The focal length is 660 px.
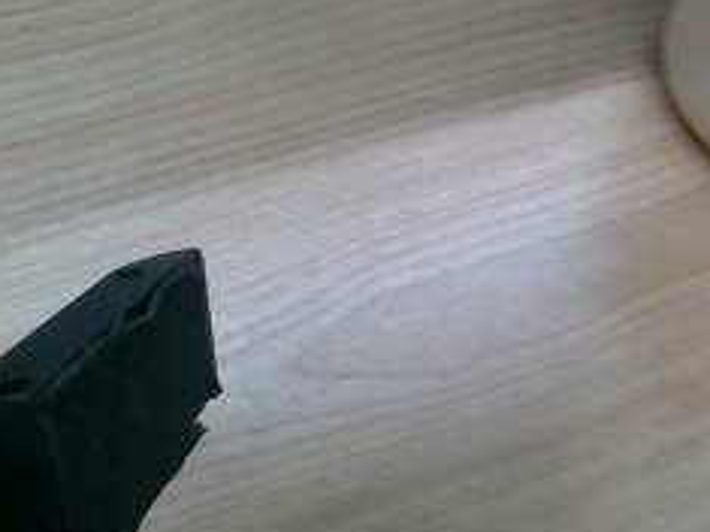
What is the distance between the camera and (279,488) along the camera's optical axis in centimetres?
13.0

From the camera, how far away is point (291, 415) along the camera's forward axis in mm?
136

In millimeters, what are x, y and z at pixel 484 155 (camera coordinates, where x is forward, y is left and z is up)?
(163, -33, 28)

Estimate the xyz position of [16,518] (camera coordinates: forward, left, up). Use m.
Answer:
(0.065, 0.031, -0.023)

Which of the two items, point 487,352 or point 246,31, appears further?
point 246,31

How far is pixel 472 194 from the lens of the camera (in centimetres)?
15.8

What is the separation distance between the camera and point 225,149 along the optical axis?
169 mm

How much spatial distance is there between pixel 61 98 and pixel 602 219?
0.142m

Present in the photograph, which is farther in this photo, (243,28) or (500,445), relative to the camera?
(243,28)

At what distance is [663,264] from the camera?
0.146 meters

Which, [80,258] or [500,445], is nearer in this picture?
[500,445]

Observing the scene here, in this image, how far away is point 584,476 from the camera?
0.413 ft

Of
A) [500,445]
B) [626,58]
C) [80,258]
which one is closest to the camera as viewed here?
[500,445]

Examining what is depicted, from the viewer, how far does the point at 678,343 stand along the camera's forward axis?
13.7 centimetres

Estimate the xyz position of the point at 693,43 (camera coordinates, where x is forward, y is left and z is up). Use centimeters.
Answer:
(15.1, -8.4, 5.5)

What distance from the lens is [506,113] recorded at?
169 mm

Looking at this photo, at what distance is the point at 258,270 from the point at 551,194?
7.2cm

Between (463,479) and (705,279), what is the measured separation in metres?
0.073

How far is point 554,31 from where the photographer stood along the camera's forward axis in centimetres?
18.3

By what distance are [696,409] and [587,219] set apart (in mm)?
50

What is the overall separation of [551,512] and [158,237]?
104mm

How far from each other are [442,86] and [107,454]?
13.4cm

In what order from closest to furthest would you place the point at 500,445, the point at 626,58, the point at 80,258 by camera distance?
1. the point at 500,445
2. the point at 80,258
3. the point at 626,58
